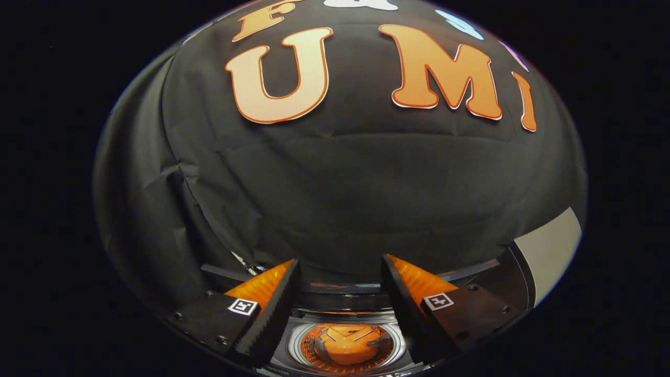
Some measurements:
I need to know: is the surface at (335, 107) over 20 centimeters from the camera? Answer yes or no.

yes

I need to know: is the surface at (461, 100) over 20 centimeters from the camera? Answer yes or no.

yes

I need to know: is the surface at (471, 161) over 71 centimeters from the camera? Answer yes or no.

no

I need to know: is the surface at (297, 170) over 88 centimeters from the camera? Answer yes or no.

no

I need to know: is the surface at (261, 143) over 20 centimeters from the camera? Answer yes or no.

yes

